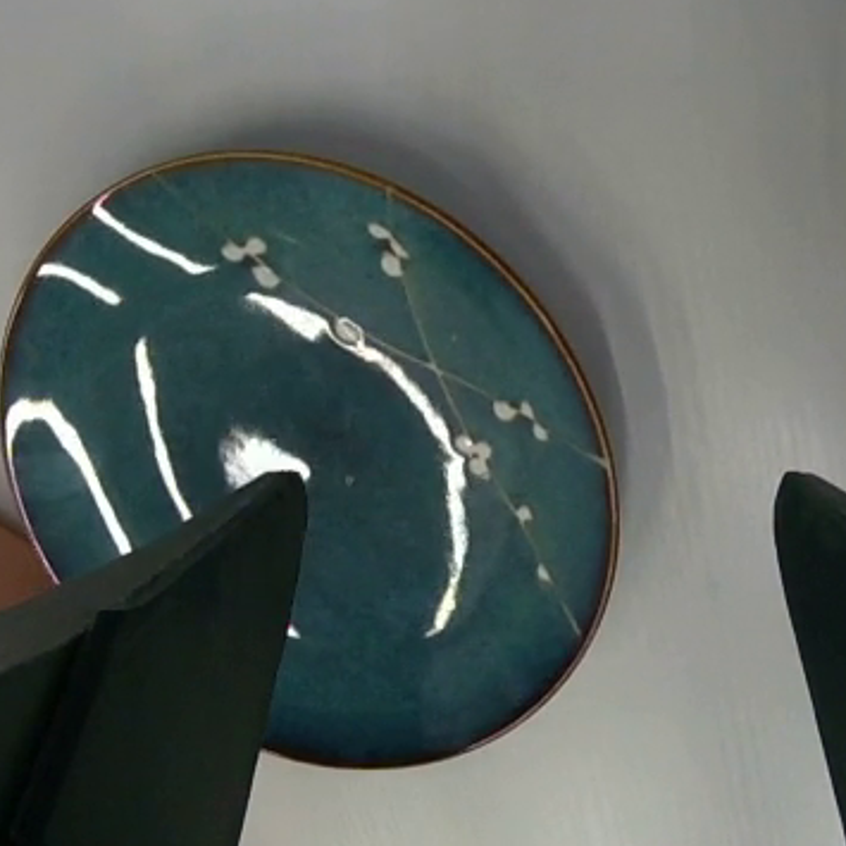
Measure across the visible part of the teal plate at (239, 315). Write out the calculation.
Physical size ≈ 20.9 cm
Edge pixels: (57, 234), (575, 659)
Size in pixels = √((575 - 57)² + (659 - 234)²) = 670 px
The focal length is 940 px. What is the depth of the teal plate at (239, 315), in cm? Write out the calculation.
Depth = focal length · physical size / size in pixels = 940 · 20.9 / 670 = 29.3 cm
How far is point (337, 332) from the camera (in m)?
0.298
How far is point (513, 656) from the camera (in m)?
0.306
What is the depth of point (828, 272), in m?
0.268
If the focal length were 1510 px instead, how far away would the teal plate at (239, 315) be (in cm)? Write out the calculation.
Depth = focal length · physical size / size in pixels = 1510 · 20.9 / 670 = 47.1 cm
